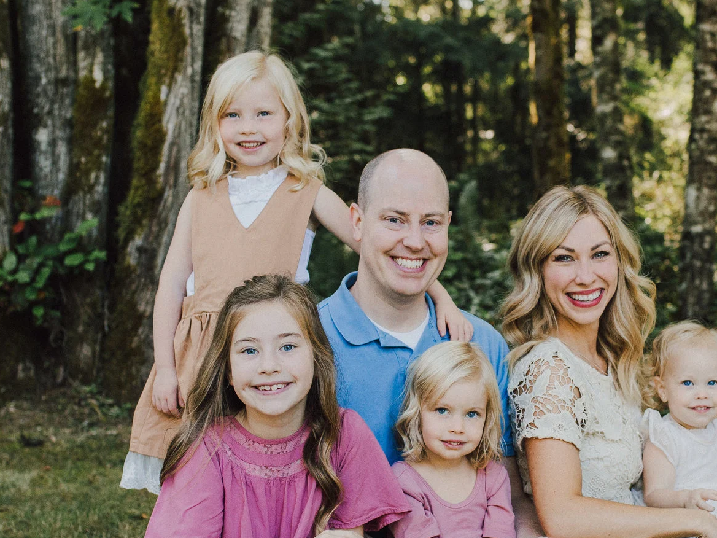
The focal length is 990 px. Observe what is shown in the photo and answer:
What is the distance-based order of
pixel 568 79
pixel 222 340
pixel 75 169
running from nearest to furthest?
1. pixel 222 340
2. pixel 75 169
3. pixel 568 79

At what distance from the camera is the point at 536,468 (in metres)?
3.02

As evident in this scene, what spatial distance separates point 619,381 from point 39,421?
4.84m

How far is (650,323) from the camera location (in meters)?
3.35

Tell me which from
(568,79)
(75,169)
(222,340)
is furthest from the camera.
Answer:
(568,79)

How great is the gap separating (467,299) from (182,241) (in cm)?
489

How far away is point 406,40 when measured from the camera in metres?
16.7

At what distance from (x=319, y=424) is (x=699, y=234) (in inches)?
215

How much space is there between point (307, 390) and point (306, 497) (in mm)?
335

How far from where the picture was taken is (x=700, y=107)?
7487 millimetres

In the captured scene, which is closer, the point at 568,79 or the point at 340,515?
the point at 340,515

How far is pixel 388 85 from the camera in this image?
17102 mm

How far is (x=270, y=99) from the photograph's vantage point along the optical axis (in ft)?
12.7

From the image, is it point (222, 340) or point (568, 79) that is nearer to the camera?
point (222, 340)

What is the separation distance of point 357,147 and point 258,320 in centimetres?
960

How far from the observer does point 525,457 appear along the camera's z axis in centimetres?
320

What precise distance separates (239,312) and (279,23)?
10152 millimetres

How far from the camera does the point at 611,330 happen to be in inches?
131

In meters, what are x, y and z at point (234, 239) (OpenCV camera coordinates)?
(-0.46, -0.11, 3.86)

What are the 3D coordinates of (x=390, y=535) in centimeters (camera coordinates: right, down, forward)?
(10, 85, 312)

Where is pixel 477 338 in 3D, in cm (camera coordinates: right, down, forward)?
(43, 25, 349)

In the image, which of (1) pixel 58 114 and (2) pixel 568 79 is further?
(2) pixel 568 79

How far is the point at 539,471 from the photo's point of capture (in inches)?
119
